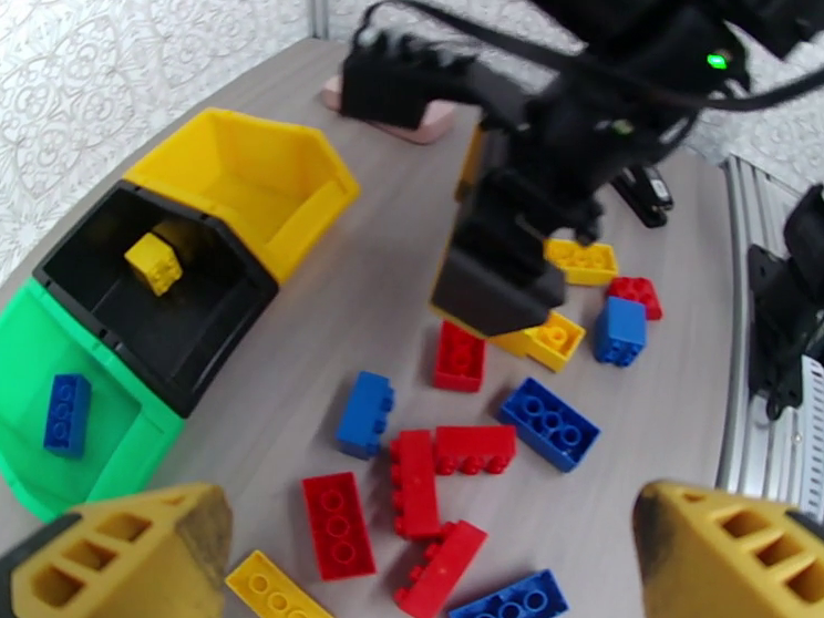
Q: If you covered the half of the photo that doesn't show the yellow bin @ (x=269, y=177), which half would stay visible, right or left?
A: left
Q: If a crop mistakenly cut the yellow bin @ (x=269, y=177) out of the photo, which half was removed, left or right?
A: left
